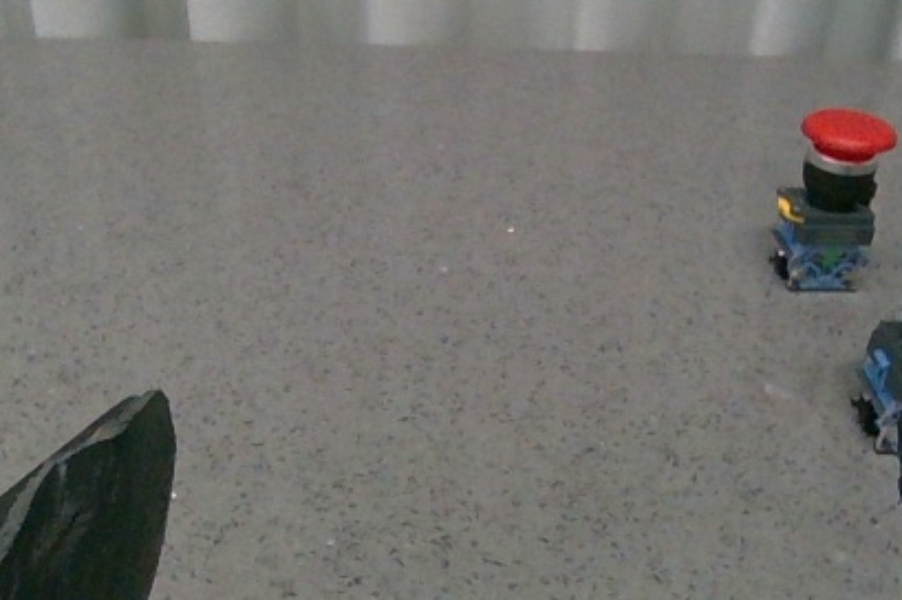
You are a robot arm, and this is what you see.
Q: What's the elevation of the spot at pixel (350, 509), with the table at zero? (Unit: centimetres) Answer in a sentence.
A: It's 0.0 cm up.
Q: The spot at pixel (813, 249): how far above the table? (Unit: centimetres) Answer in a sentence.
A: It's 2.2 cm up.
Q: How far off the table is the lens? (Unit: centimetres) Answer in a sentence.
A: It's 22.1 cm up.
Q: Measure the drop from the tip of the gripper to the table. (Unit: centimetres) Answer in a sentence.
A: The tips are 15.2 cm up.
